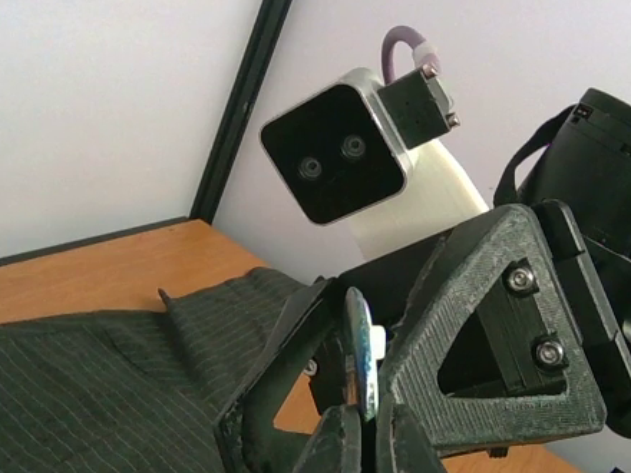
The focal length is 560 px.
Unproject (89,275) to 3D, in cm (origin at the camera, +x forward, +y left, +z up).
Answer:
(67.9, 26.4, -4.6)

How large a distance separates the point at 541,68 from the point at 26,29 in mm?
565

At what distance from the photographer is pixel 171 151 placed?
2.714 ft

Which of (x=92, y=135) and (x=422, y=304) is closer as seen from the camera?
(x=422, y=304)

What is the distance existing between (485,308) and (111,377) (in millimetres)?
475

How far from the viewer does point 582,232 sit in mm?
223

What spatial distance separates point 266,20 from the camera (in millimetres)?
820

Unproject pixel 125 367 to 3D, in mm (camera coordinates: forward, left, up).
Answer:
(565, 186, -129)

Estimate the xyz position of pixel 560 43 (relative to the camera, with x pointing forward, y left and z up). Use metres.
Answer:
(0.655, -0.296, 0.233)

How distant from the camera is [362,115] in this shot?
181mm

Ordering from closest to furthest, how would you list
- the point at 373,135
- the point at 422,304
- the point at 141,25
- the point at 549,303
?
the point at 422,304
the point at 549,303
the point at 373,135
the point at 141,25

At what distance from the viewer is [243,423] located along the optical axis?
132 mm

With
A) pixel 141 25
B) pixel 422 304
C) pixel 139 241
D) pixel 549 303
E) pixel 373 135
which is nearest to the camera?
pixel 422 304

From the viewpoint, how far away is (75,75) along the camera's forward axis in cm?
62.3

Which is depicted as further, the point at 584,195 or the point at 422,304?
the point at 584,195

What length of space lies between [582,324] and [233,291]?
0.622m

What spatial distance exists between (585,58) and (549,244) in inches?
22.74

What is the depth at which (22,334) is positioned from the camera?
0.552 metres

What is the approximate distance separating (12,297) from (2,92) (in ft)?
0.676

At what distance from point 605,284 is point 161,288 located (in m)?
0.521

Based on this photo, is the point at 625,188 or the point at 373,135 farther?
the point at 625,188

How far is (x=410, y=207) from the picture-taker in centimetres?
19.5

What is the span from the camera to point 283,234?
89.8 cm
